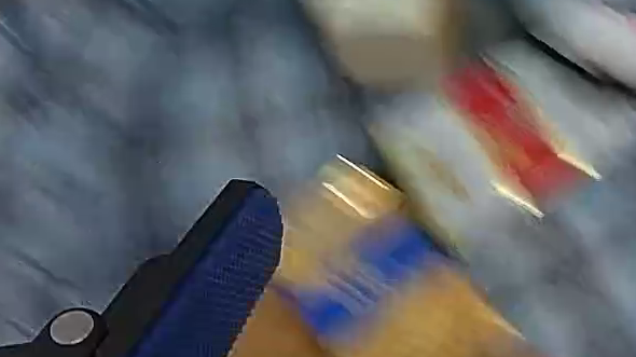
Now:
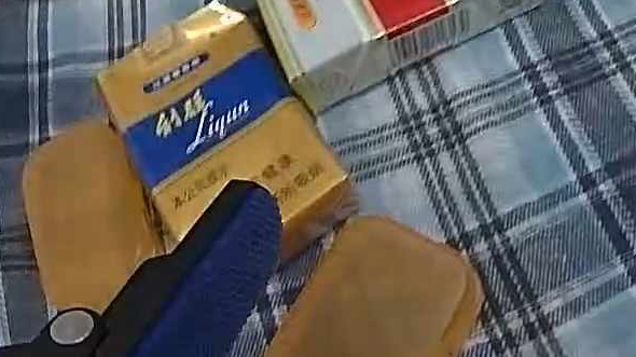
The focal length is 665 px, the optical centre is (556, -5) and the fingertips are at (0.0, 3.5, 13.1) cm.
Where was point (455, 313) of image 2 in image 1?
out of view
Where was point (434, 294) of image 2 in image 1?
out of view
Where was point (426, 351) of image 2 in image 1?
out of view
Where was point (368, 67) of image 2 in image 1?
[507, 225]
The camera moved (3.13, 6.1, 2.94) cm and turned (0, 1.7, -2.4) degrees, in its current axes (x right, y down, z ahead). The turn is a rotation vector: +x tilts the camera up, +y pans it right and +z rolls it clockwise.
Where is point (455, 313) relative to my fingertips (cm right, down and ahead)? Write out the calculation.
Same point in image 1: out of view, so can't triangulate
Depth ~ 15.2 cm
Right of the camera ~ -2.5 cm
Down from the camera ~ 8.0 cm
Offset = (right, down, depth) - fingertips = (-2.5, 8.0, 15.2) - (0.0, 3.5, 13.1) = (-2.5, 4.5, 2.1) cm
Between the fingers? no
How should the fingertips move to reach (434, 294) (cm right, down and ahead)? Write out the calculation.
Same point in image 1: out of view, so can't triangulate
Depth ~ 15.4 cm
Right of the camera ~ -3.1 cm
Down from the camera ~ 7.6 cm
Offset = (right, down, depth) - fingertips = (-3.1, 7.6, 15.4) - (0.0, 3.5, 13.1) = (-3.1, 4.1, 2.3) cm
Between the fingers? no
